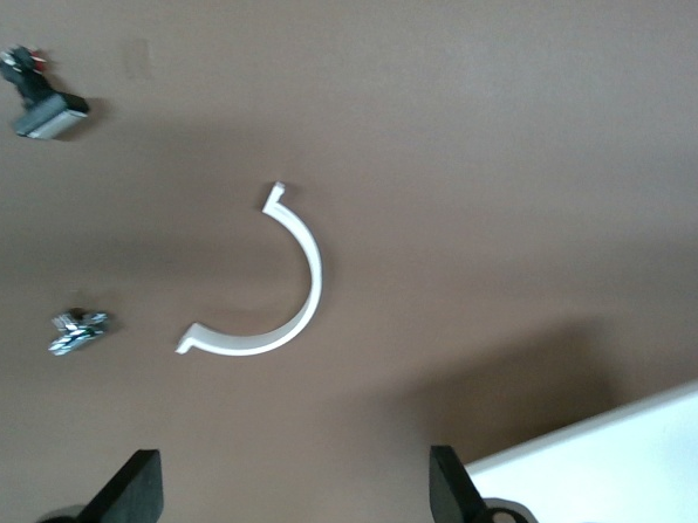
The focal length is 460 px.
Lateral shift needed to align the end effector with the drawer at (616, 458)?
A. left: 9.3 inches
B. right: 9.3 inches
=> B.
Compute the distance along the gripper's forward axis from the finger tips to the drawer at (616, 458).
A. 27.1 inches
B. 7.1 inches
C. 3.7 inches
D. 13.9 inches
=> B.
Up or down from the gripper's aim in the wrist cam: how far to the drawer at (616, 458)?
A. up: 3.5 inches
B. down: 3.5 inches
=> B.
